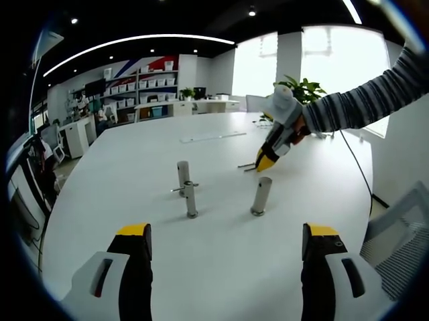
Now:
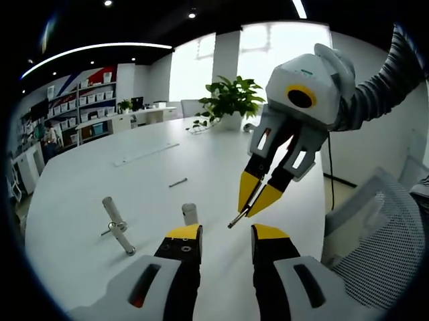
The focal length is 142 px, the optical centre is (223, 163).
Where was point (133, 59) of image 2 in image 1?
[195, 51]
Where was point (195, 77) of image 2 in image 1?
[259, 74]
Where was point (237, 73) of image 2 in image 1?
[301, 75]
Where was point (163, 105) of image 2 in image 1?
[225, 98]
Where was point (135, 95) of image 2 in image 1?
[198, 85]
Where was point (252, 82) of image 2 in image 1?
[317, 86]
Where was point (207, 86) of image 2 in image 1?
[275, 85]
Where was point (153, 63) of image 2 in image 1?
[216, 56]
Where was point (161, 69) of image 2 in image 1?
[224, 63]
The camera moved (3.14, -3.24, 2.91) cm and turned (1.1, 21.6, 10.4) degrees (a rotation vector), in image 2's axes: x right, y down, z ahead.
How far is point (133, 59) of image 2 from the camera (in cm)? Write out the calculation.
In image 1: (195, 51)
Lens distortion: too large to triangulate
Estimated depth: about 344.8 cm
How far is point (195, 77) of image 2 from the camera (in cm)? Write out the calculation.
In image 1: (259, 74)
Lens distortion: too large to triangulate
Estimated depth: about 321.7 cm
